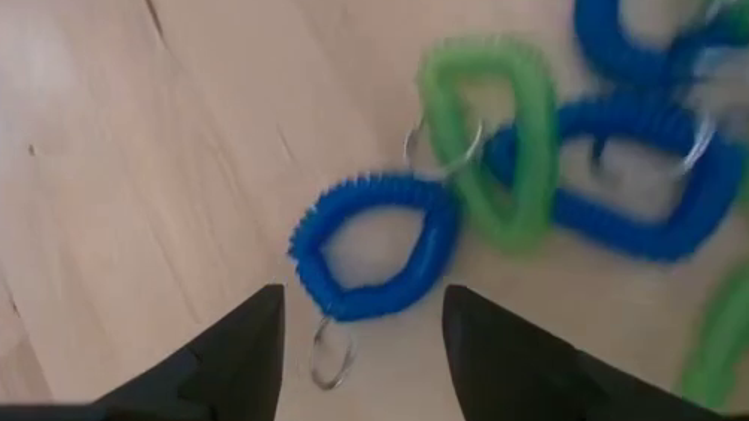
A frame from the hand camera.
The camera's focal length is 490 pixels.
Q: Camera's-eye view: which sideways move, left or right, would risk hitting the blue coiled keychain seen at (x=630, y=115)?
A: right
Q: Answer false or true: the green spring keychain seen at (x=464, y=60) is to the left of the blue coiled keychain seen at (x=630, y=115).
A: true
